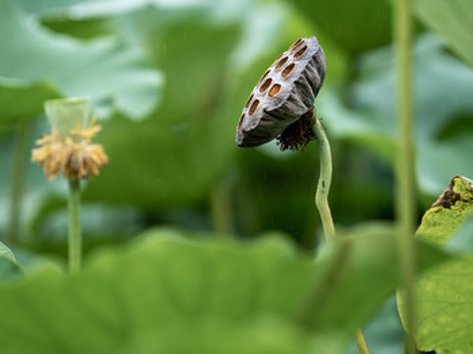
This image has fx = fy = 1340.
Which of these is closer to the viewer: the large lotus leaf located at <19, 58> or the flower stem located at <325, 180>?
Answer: The flower stem.
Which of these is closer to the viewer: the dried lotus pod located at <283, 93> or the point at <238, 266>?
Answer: The point at <238, 266>.
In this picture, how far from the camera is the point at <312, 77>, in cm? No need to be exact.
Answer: 105 cm.
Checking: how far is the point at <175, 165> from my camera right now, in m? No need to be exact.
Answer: 2.16 m.
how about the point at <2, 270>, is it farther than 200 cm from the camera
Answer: No.
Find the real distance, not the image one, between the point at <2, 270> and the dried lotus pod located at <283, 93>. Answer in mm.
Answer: 255 mm.
